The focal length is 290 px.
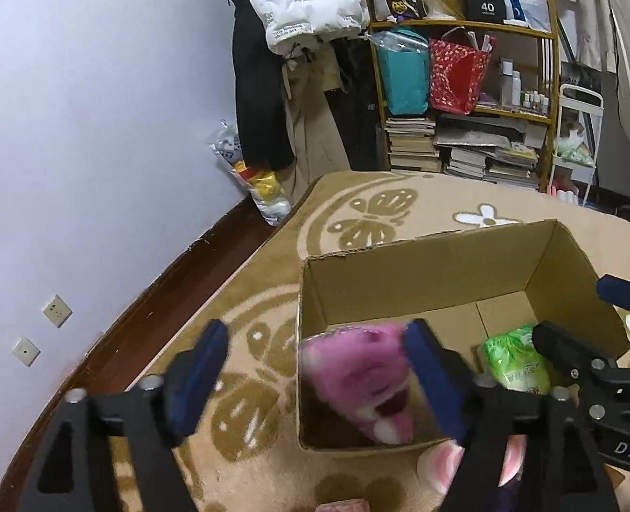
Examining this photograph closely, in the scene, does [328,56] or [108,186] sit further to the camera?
[328,56]

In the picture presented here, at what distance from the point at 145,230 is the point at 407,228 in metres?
0.923

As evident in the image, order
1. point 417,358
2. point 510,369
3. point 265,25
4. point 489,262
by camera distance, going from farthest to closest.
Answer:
point 265,25 → point 489,262 → point 510,369 → point 417,358

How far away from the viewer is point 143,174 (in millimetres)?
857

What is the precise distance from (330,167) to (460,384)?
112.2 centimetres

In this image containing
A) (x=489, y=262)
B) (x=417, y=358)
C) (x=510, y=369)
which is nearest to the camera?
(x=417, y=358)

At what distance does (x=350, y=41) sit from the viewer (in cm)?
92.2

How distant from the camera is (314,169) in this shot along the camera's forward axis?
1139 millimetres

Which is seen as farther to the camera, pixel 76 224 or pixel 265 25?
pixel 76 224

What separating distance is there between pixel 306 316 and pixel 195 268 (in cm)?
106.4

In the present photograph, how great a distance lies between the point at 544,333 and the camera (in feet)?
0.359

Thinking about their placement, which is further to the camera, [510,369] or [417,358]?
[510,369]

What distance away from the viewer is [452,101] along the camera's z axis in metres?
0.790

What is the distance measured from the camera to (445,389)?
77 mm

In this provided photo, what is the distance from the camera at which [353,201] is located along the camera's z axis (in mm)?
511

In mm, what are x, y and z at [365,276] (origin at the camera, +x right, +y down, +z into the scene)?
(42, 17, 241)

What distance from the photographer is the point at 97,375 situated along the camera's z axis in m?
0.797

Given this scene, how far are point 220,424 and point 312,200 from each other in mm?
431

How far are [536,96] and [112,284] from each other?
1715 mm

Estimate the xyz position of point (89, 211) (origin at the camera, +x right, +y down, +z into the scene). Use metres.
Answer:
(-0.738, -0.138, 0.719)

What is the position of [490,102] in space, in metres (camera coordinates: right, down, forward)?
(0.662, -0.571, 0.822)

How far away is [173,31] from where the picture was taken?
724 mm

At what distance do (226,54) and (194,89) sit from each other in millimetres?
224
